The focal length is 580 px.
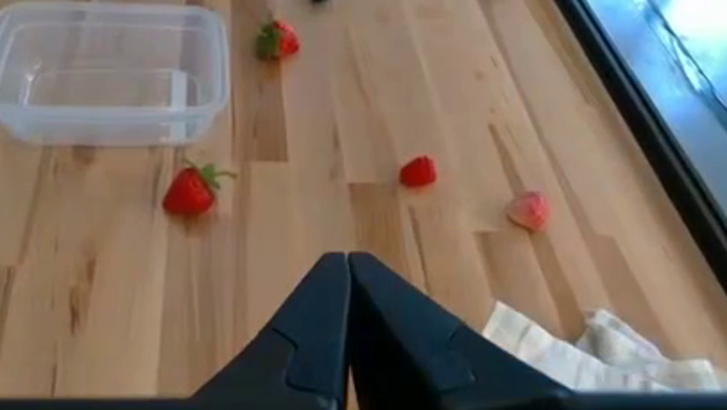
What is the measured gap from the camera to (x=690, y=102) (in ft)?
6.895

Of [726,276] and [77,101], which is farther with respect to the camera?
[726,276]

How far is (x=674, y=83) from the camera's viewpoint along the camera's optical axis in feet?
7.039

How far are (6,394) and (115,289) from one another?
8.4 centimetres

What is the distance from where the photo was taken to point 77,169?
1.306ft

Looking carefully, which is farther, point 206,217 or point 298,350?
point 206,217

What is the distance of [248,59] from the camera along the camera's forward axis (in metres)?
0.507

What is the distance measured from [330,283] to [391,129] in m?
0.418

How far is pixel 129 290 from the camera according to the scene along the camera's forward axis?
359 millimetres

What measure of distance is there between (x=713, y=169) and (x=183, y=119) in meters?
1.912

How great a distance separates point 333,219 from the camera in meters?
0.432

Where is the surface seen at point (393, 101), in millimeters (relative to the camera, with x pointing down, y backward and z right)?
(-93, -521, 25)

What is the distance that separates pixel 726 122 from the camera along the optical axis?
6.870 ft

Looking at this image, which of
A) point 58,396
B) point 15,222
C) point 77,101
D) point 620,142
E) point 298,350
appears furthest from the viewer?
point 620,142

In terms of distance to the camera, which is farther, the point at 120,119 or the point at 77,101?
the point at 77,101

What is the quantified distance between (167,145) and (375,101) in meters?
0.188

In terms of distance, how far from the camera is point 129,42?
0.470 metres

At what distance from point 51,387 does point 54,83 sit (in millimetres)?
246

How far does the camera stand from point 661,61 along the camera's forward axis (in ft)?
7.268

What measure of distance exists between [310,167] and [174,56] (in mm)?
157

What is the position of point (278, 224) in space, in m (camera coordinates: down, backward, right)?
(0.014, -0.416, -0.062)

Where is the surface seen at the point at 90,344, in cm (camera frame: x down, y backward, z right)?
(8.4, -33.4, -16.4)

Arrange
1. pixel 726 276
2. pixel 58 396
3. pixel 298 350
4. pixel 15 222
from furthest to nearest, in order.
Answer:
pixel 726 276
pixel 15 222
pixel 58 396
pixel 298 350
